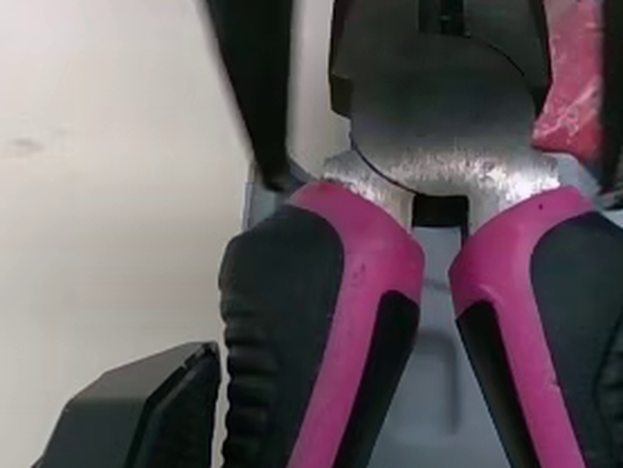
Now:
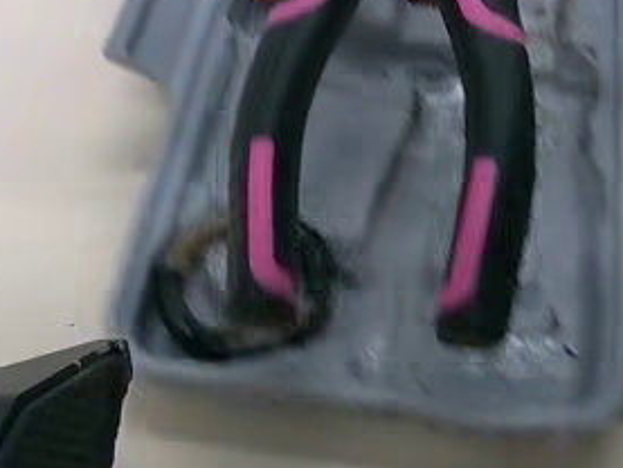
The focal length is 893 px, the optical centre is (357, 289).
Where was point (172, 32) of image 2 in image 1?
hidden
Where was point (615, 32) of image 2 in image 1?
out of view
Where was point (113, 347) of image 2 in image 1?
on the gripper
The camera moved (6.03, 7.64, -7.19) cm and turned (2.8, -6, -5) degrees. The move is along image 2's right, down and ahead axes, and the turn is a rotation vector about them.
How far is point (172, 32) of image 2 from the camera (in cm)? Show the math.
Same point in image 1: hidden, so can't triangulate
Depth by eye ≈ 25.0 cm
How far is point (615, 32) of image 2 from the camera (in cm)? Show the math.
Same point in image 1: out of view, so can't triangulate
Depth by eye ≈ 25.9 cm
